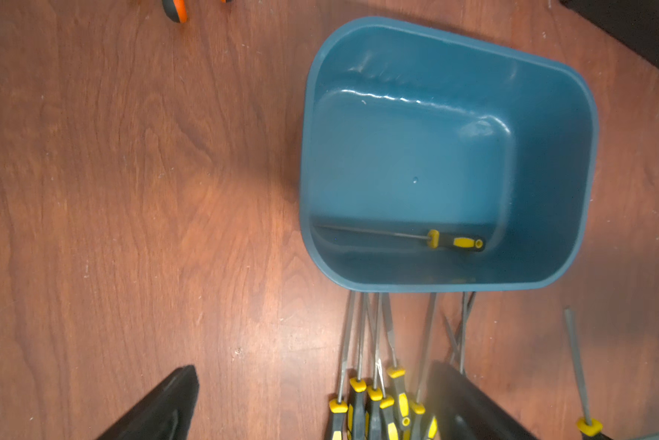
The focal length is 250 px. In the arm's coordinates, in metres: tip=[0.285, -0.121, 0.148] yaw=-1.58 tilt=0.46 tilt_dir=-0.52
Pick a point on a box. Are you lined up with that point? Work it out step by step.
Box: pixel (567, 129)
Going straight down, the gripper lands at: (279, 277)
Gap right in the image: about 0.244 m
Gap up in the image: about 0.122 m
Image right, in the arm's axes = (cos(yaw), sin(yaw)) = (cos(-1.58), sin(-1.58)) = (-0.009, -1.000)
Image up, in the arm's axes = (-sin(yaw), cos(yaw)) = (1.000, -0.009)
Move = gap right * image right + gap up * image up = 0.244 * (-0.009, -1.000) + 0.122 * (1.000, -0.009) = (0.120, -0.245) m
Target = tip + move = (0.285, -0.121) + (0.120, -0.245) = (0.405, -0.366) m
Distance to move = sqrt(0.120^2 + (-0.245)^2) = 0.273 m
Lined up (within 0.02 m)? 0.273 >= 0.02, so no
